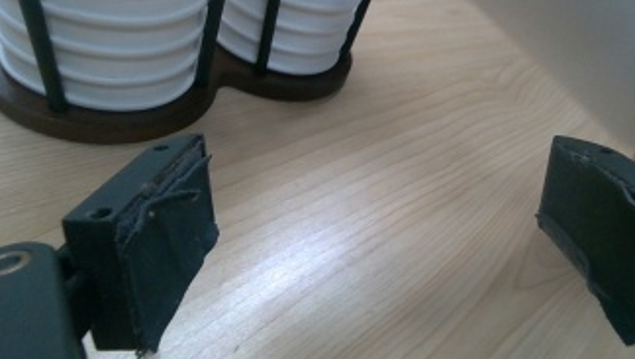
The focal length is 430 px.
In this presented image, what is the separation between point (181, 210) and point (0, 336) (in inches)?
1.52

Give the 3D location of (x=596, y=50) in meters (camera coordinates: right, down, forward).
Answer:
(0.069, -0.032, 0.099)

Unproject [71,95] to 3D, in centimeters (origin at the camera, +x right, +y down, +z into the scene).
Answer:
(-10.4, -3.6, 18.7)

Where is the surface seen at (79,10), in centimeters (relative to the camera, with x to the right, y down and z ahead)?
(-8.7, -6.2, 15.9)

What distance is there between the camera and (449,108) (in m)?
0.308

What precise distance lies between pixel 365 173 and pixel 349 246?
0.167 feet

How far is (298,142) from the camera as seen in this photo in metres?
0.236

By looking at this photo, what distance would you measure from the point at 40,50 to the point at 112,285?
13.4 cm

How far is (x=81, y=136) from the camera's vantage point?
191 millimetres

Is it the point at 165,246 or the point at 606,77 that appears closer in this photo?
the point at 165,246

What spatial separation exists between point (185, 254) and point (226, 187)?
11.2cm

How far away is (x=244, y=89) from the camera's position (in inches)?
9.82

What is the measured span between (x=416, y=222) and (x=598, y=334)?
10.7 centimetres

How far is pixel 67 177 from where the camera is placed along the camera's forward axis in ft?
0.596

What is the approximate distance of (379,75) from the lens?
1.014ft

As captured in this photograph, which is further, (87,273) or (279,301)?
(279,301)

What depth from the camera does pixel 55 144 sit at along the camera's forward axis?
0.191 meters

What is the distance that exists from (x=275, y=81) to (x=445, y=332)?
0.161m

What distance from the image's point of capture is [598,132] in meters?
0.359

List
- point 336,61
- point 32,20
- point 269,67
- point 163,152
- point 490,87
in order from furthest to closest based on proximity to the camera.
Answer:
point 490,87
point 336,61
point 269,67
point 32,20
point 163,152

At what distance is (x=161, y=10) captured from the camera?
0.171m

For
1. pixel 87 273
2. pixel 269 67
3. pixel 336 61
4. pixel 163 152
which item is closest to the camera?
pixel 87 273

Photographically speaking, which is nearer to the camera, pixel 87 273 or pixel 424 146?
pixel 87 273
